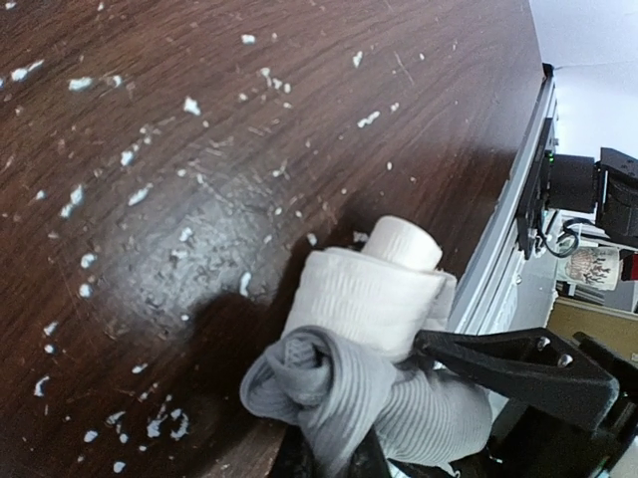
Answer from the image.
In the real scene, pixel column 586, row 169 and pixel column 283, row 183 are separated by 0.330 meters, point to point.
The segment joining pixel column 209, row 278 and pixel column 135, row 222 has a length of 0.023 meters.
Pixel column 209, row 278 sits 0.077 meters from the camera.
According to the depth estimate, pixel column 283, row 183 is 0.088 meters from the camera.
